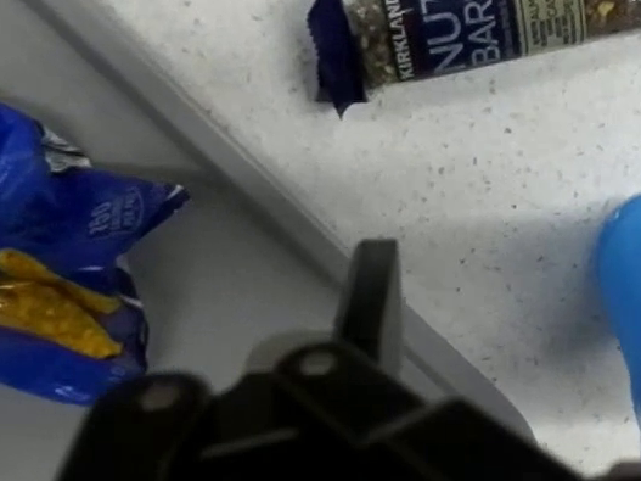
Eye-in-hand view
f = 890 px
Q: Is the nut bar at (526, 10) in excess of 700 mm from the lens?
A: Nope
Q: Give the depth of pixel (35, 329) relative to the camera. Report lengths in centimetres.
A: 30.1 cm
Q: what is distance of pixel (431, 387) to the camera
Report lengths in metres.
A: 0.377 m
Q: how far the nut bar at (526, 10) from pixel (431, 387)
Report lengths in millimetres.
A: 164 mm
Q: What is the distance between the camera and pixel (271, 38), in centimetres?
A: 32.1 cm
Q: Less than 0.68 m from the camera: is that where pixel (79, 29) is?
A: Yep
